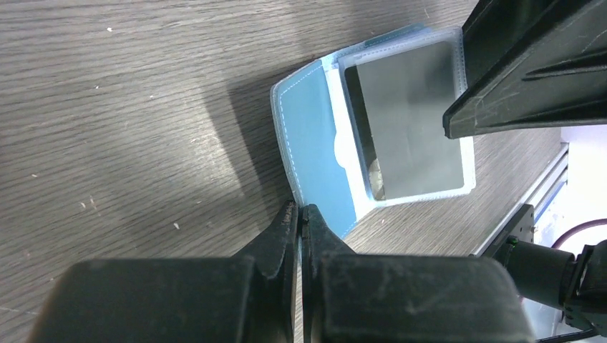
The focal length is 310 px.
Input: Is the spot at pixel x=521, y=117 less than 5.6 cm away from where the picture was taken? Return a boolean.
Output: False
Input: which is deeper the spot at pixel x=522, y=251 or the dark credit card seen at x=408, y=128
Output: The spot at pixel x=522, y=251
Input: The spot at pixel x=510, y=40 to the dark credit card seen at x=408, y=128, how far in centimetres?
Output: 6.1 cm
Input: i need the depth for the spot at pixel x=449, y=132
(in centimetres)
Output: 14.0 cm
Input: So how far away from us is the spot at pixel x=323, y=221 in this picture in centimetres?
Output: 11.4 cm
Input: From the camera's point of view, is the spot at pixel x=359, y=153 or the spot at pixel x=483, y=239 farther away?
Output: The spot at pixel x=483, y=239
